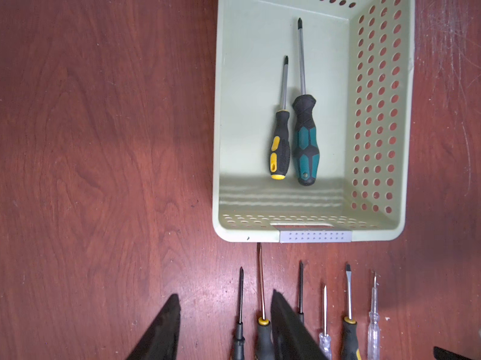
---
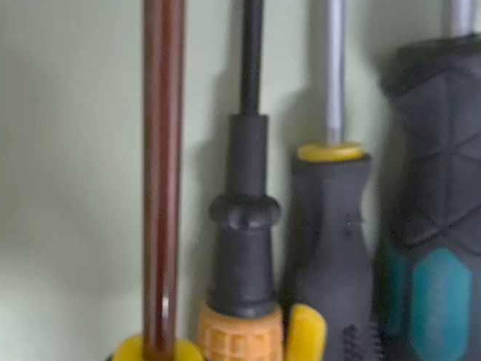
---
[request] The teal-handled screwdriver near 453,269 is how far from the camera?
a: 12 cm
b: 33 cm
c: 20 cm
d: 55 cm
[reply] a
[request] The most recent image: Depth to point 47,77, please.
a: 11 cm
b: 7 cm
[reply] a
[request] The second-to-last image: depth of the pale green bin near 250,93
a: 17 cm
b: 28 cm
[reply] b
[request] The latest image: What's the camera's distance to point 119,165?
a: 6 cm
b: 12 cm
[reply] b
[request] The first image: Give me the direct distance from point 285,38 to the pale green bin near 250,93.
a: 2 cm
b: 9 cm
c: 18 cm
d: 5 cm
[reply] b
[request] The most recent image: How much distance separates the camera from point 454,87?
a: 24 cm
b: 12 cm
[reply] b
